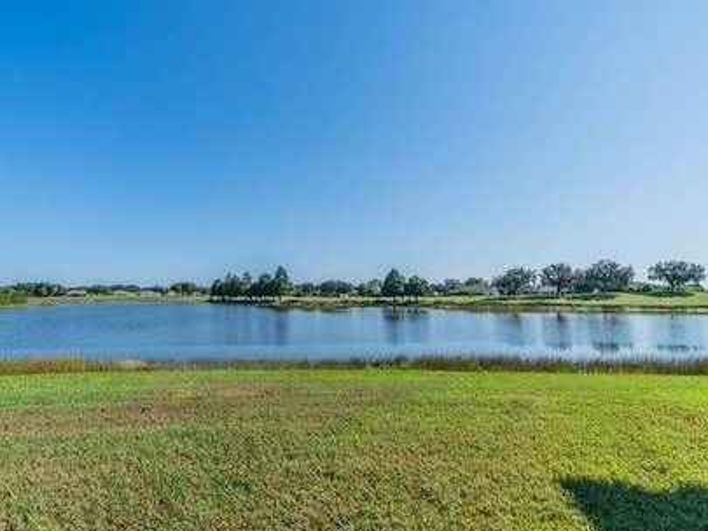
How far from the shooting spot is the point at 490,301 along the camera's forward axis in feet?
234

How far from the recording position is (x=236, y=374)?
9.52 m

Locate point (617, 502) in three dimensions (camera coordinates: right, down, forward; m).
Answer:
(1.87, 1.70, 3.34)

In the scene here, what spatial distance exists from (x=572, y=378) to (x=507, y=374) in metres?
1.30

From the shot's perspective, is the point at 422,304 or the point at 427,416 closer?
the point at 427,416

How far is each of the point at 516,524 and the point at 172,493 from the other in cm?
249

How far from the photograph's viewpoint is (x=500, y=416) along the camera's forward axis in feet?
18.5

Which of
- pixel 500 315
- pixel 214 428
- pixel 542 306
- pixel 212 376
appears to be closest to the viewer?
pixel 214 428

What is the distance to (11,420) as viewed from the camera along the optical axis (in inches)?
212

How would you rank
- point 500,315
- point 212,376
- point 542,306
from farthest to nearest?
point 542,306 → point 500,315 → point 212,376

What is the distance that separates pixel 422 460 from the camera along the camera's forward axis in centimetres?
416

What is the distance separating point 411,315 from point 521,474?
142 feet

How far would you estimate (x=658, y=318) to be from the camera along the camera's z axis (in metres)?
39.5

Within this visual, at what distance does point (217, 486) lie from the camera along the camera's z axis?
359 centimetres

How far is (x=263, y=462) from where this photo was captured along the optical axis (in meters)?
4.10

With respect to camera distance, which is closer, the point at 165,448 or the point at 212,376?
the point at 165,448

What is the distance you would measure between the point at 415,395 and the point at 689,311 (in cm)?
4968

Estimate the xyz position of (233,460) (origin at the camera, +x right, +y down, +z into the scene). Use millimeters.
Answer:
(-1103, 1788, 4145)

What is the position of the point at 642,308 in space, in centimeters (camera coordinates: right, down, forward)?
(3002, 472, 5017)

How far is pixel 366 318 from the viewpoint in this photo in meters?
41.5

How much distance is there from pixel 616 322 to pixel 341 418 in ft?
121

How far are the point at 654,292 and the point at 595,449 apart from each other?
83.5 m

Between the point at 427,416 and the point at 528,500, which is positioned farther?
the point at 427,416
